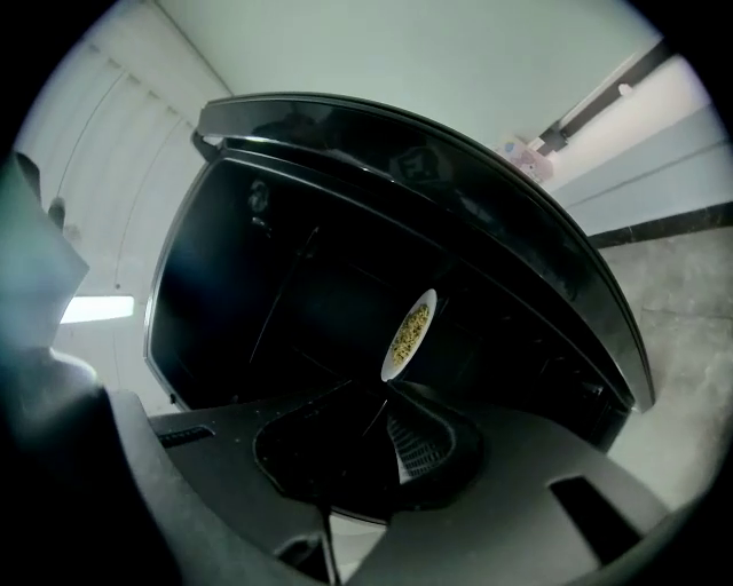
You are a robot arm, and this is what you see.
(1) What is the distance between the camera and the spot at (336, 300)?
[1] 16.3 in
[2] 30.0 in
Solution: [1]
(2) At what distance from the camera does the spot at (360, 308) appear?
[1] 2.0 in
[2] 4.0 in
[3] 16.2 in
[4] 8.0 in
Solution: [3]
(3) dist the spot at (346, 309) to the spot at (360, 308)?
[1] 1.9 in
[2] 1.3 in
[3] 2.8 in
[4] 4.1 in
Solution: [2]
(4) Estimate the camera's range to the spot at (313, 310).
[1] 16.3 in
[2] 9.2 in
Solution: [1]
